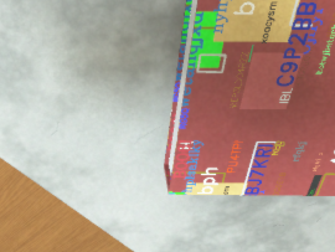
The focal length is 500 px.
> When you look at this picture and think about how far things are from the camera, which would you say is nearer, the point at (x=9, y=131) or the point at (x=32, y=208)?
The point at (x=9, y=131).
> I want to know how far the point at (x=112, y=191) is from the camera. (Unit: inches)
9 in.
> What's the z-distance of the point at (x=281, y=51) from the camera? (Unit: inches)
7 in.
> Is it the point at (x=157, y=124) or the point at (x=218, y=25) that's farther from the camera?
The point at (x=157, y=124).
> Estimate how far the point at (x=218, y=25) lies from the point at (x=281, y=51) in the physical scene. (Unit: inches)
1 in.
